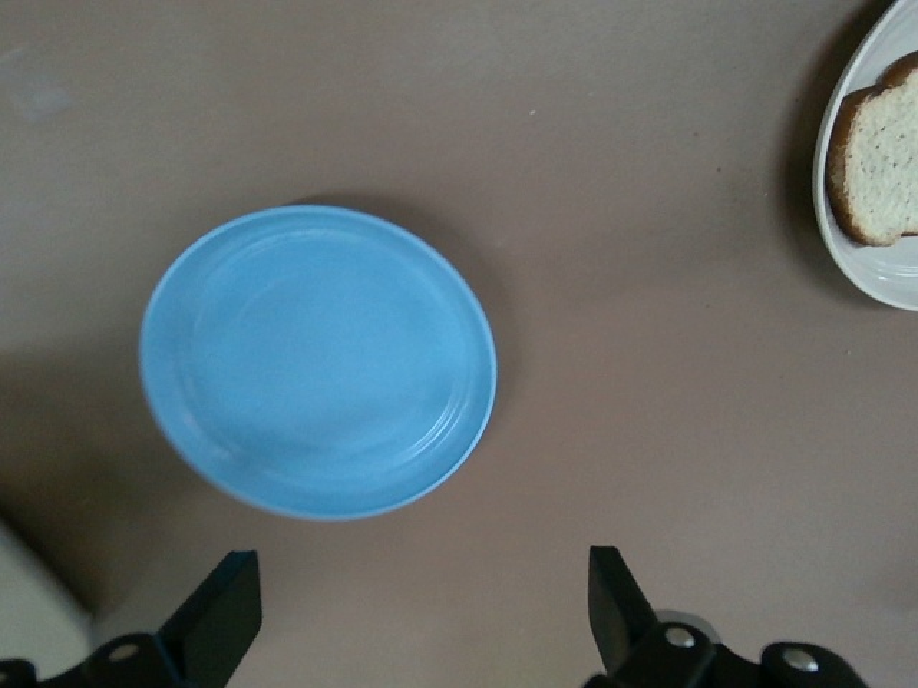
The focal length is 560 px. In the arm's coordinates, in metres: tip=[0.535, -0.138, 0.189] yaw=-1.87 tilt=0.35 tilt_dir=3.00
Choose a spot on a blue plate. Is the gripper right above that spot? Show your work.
Blue plate: at (317, 359)
Where the gripper would land: (426, 330)
Gap right in the picture ≈ -0.065 m
Gap up in the picture ≈ -0.016 m
Picture right, in the arm's axes = (cos(yaw), sin(yaw)) = (cos(-1.87), sin(-1.87)) = (-0.295, -0.956)
Picture up, in the arm's axes = (-sin(yaw), cos(yaw)) = (0.956, -0.295)
Move = gap right * picture right + gap up * picture up = -0.065 * (-0.295, -0.956) + (-0.016) * (0.956, -0.295) = (0.004, 0.067) m
Target = tip + move = (0.535, -0.138) + (0.004, 0.067) = (0.539, -0.071) m
Length of the move = sqrt(0.004^2 + 0.067^2) = 0.067 m
Lined up (within 0.02 m)? 0.067 >= 0.02, so no
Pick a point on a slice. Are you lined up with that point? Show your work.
Slice: at (878, 166)
Where the gripper would land: (426, 330)
Gap right in the picture ≈ 0.250 m
Gap up in the picture ≈ 0.086 m
Picture right, in the arm's axes = (cos(yaw), sin(yaw)) = (cos(-1.87), sin(-1.87)) = (-0.295, -0.956)
Picture up, in the arm's axes = (-sin(yaw), cos(yaw)) = (0.956, -0.295)
Move = gap right * picture right + gap up * picture up = 0.250 * (-0.295, -0.956) + 0.086 * (0.956, -0.295) = (0.008, -0.264) m
Target = tip + move = (0.535, -0.138) + (0.008, -0.264) = (0.543, -0.402) m
Length of the move = sqrt(0.008^2 + (-0.264)^2) = 0.264 m
Lined up (within 0.02 m)? 0.264 >= 0.02, so no
